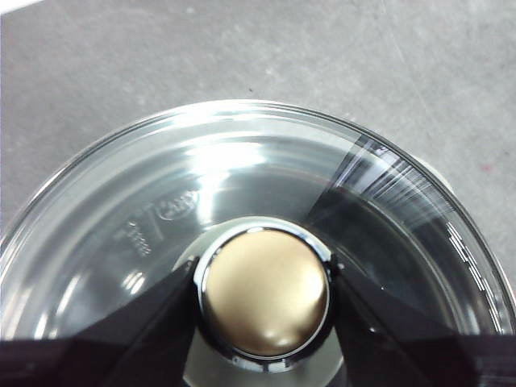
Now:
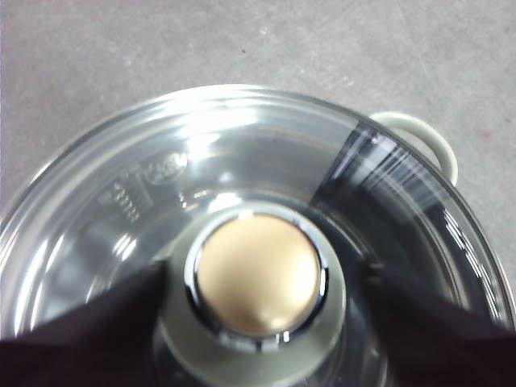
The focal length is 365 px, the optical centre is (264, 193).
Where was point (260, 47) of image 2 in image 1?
[266, 86]
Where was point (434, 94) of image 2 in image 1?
[434, 129]
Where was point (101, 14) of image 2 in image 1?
[118, 56]
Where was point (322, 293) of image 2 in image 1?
moved
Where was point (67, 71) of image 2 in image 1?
[84, 110]
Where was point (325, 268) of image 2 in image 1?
moved
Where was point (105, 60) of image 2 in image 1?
[120, 99]
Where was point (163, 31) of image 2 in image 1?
[175, 72]
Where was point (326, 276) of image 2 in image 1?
moved
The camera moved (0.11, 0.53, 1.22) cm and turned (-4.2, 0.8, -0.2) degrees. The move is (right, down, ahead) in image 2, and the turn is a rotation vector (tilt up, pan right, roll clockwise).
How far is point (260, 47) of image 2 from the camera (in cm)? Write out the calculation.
Match in image 1: (266, 86)
Lens distortion: small
Corrected for the turn = (266, 86) rotated by (4.2, -0.8, 0.2) degrees = (261, 56)
Disparity in y = 56 - 47 = 9 px, too small to triangulate
Depth by eye ≈ 41.2 cm
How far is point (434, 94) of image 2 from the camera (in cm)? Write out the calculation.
Match in image 1: (434, 129)
Lens distortion: small
Corrected for the turn = (434, 129) rotated by (4.2, -0.8, 0.2) degrees = (431, 102)
Disparity in y = 102 - 94 = 8 px, too small to triangulate
Depth by eye ≈ 40.6 cm
